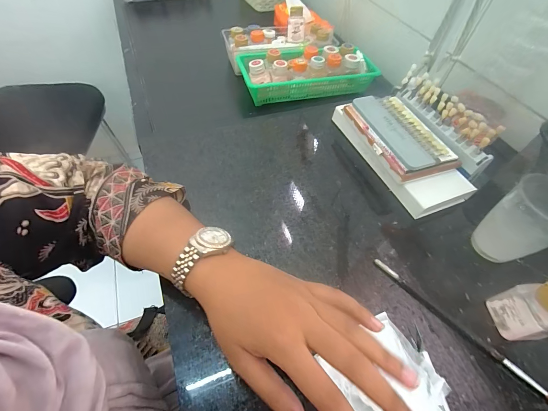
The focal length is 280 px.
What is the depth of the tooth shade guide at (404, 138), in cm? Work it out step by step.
Opposite edges: (361, 97), (433, 166)
Real span: about 14.2 cm
Apparent span = sqrt((433 - 361)^2 + (166 - 97)^2) = 100 px
Distance from the camera = focal length * real span / apparent span = 280 * 14.2 / 100 = 39.8 cm
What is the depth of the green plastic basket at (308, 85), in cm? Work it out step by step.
Opposite edges: (244, 82), (375, 65)
Real span: about 29.9 cm
Apparent span = sqrt((375 - 244)^2 + (82 - 65)^2) = 132 px
Distance from the camera = focal length * real span / apparent span = 280 * 29.9 / 132 = 63.4 cm
